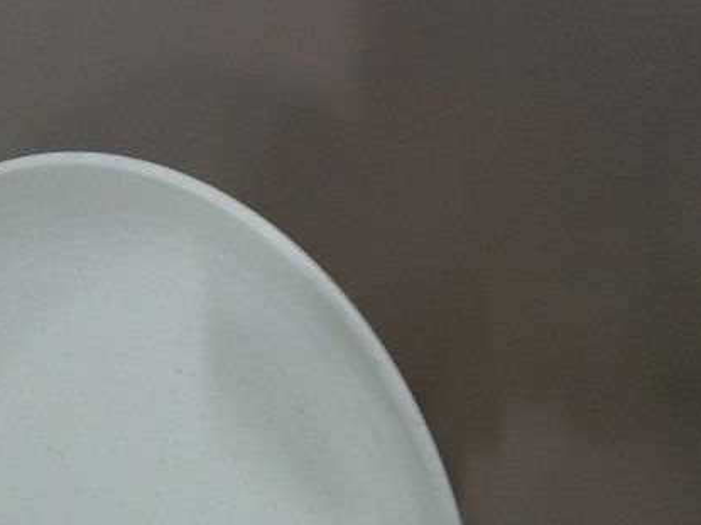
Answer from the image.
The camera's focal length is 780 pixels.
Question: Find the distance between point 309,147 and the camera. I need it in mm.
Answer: 236 mm.

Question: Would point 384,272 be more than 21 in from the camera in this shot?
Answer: No.

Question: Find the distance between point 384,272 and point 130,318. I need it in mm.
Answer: 72 mm.

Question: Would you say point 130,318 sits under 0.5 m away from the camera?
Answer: Yes.

